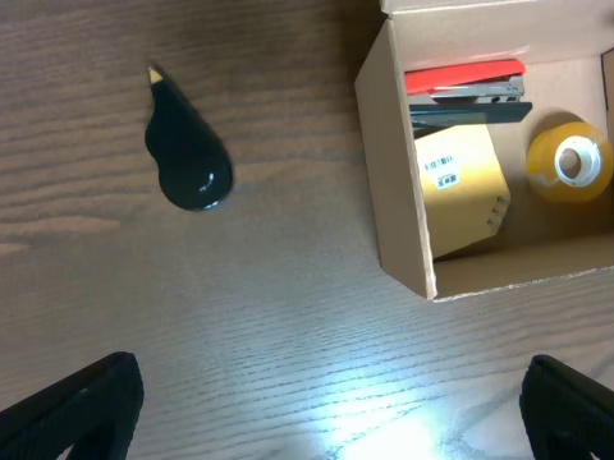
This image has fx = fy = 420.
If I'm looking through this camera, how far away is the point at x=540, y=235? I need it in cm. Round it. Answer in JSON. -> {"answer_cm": 30}
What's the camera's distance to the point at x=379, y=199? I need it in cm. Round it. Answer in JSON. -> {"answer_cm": 26}
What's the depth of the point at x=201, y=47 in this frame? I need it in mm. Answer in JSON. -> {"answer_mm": 279}
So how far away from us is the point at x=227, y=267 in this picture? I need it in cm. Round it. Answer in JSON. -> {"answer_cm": 29}
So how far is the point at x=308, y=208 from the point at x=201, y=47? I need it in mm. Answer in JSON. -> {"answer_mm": 129}
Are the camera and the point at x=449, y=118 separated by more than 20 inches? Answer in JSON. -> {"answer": false}
